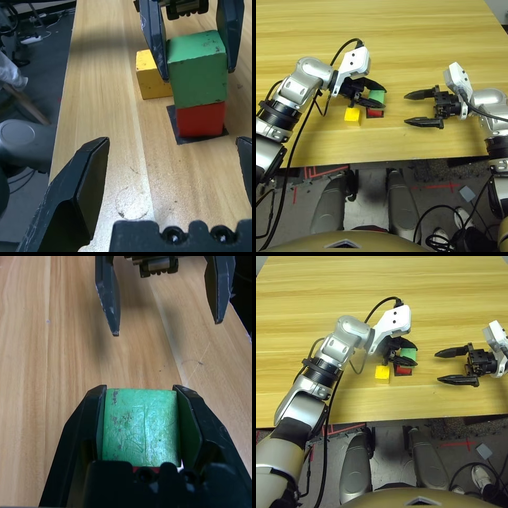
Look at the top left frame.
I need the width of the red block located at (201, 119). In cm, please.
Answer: 4
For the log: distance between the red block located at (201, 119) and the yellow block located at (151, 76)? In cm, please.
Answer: 7
